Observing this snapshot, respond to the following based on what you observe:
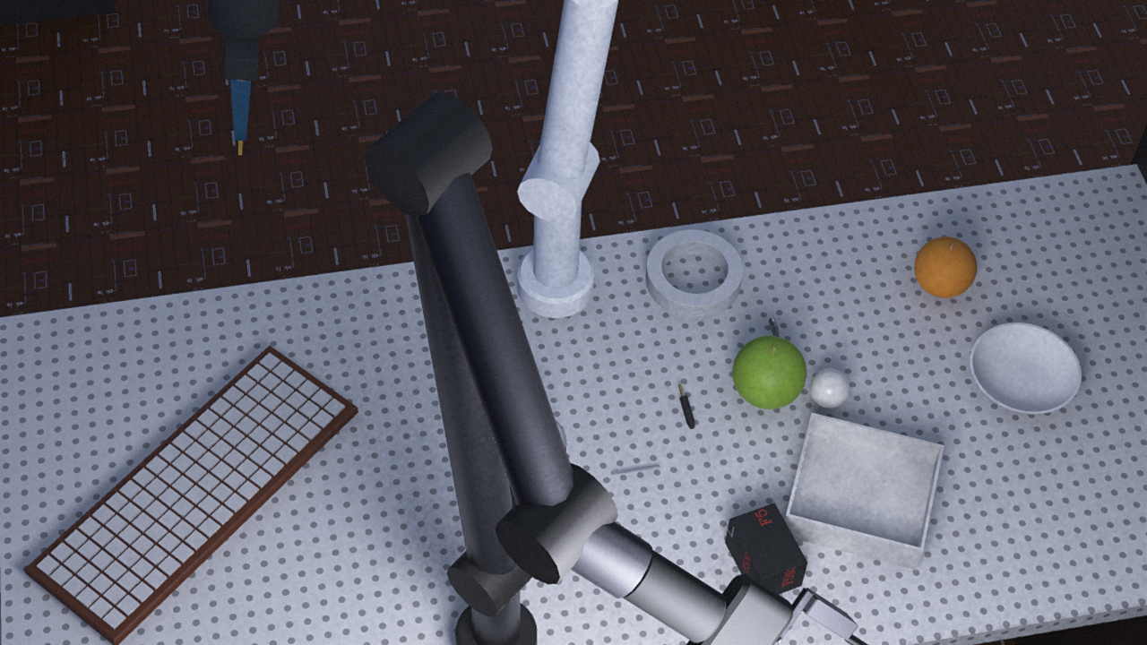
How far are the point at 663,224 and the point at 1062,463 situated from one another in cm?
147.6

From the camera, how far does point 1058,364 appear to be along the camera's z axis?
2.078 meters

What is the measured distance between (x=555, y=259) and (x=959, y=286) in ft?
1.500

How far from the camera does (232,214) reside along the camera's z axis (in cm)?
339.3

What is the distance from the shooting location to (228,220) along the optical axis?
338.5cm

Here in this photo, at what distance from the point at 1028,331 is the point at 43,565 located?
3.568ft

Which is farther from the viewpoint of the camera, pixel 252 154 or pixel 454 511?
pixel 252 154

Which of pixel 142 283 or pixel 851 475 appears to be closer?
pixel 851 475

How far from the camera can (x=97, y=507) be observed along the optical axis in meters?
1.935

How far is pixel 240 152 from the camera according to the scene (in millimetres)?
2092

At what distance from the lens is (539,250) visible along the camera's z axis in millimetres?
2051

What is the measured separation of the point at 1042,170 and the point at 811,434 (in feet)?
5.448

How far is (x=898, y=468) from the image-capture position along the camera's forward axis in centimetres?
200.2

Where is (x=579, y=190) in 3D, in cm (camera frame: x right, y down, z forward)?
(0.6, -13.7, 194.6)

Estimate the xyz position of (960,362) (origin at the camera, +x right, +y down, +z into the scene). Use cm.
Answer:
(43.1, 4.4, 209.0)

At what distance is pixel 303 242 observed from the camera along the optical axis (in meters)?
3.360

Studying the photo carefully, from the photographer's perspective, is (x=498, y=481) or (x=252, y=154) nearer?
(x=498, y=481)
